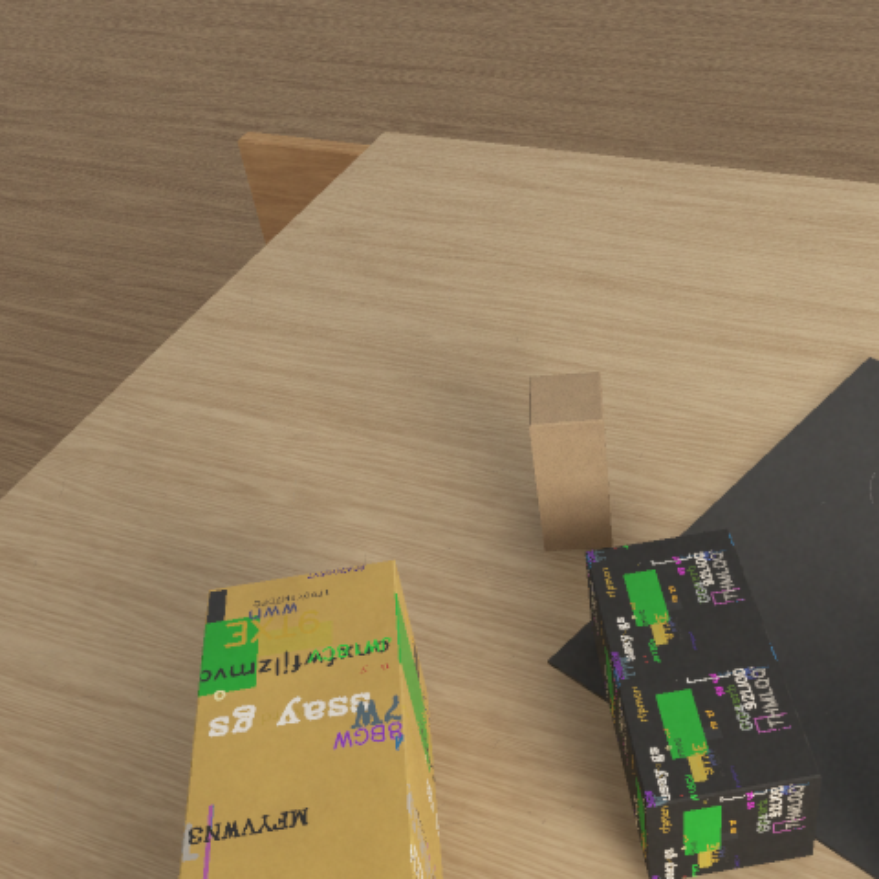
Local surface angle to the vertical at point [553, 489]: 0°
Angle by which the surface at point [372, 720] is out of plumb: 90°
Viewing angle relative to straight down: 51°
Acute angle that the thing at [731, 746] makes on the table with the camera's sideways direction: 86°
